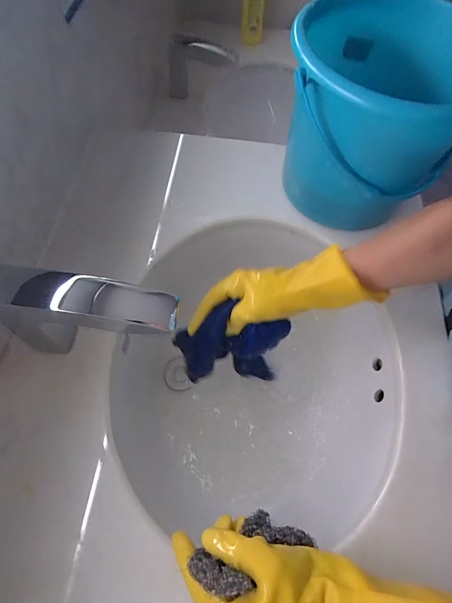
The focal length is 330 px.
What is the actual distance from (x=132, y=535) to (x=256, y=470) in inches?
7.77

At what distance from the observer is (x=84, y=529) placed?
1.160 ft

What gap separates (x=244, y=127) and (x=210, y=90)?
0.201m

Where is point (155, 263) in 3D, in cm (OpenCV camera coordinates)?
(-10.8, -5.7, 50.4)

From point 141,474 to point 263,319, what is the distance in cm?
30.3

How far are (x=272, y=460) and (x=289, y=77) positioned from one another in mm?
1138

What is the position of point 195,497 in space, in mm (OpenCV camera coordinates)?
(-43, 278, 471)

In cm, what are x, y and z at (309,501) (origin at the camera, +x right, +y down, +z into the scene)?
(11.3, 27.1, 44.8)

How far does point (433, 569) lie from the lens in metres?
0.318

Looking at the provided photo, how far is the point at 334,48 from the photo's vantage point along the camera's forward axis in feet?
1.548

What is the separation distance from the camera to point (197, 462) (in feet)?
1.670

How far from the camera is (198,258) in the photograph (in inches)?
20.62

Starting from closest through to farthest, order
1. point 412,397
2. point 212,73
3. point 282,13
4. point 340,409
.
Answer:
point 412,397
point 340,409
point 212,73
point 282,13

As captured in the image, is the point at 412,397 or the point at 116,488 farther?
the point at 412,397

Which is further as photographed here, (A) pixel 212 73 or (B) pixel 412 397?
(A) pixel 212 73

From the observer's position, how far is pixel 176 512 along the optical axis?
1.486 ft

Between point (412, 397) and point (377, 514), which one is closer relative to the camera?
point (377, 514)

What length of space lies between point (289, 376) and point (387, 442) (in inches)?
6.75

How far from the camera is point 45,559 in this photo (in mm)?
341

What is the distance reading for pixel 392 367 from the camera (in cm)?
47.2

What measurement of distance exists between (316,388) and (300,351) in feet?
0.208

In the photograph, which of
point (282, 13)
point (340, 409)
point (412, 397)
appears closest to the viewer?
point (412, 397)

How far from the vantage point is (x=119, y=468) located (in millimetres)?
392
